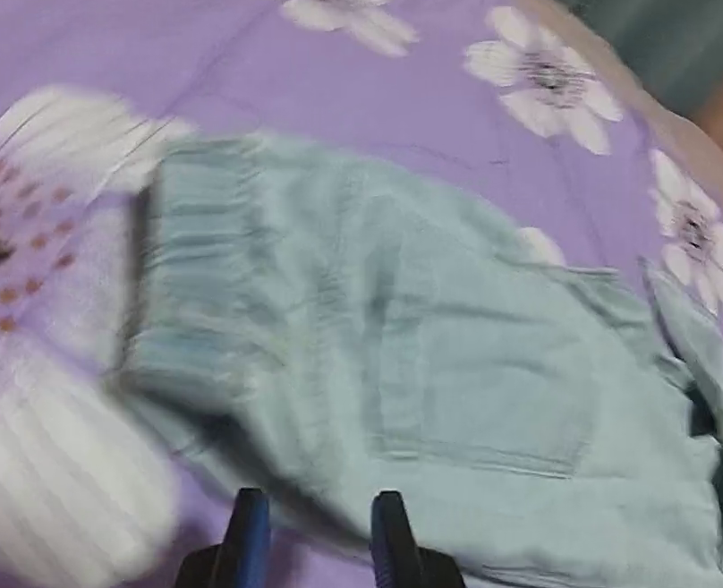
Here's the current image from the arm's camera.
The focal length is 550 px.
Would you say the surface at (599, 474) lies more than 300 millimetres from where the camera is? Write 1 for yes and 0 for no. 0
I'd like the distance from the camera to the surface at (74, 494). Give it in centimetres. 11.9 centimetres.
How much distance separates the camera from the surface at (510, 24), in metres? 0.641 metres.
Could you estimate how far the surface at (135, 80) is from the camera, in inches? 9.9 inches.
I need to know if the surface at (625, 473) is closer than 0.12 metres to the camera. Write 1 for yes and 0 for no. 0
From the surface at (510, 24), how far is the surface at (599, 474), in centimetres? 62.1 centimetres.
